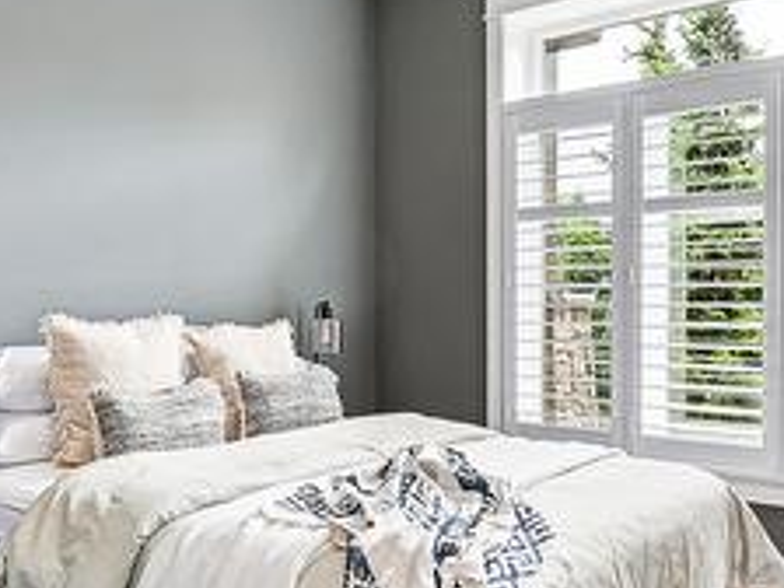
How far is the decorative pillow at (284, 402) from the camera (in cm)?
308.4
